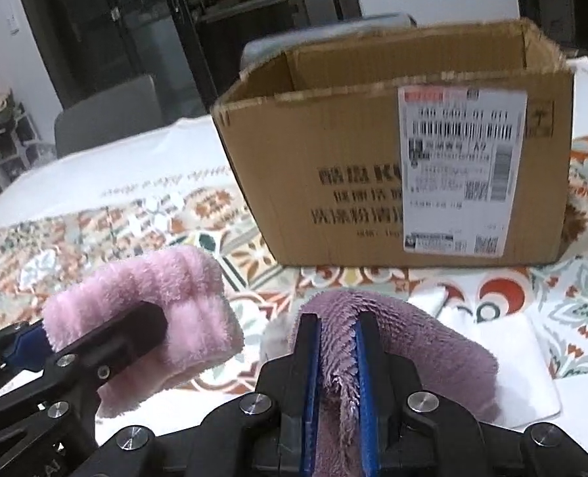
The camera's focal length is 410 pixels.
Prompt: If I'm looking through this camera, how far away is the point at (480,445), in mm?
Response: 62

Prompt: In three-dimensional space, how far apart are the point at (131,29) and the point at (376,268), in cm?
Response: 181.8

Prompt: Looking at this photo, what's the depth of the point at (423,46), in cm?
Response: 31.0

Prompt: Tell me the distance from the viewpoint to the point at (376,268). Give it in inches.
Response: 12.4

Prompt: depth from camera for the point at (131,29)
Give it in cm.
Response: 159.5

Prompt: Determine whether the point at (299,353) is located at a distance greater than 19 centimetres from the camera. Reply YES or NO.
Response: NO

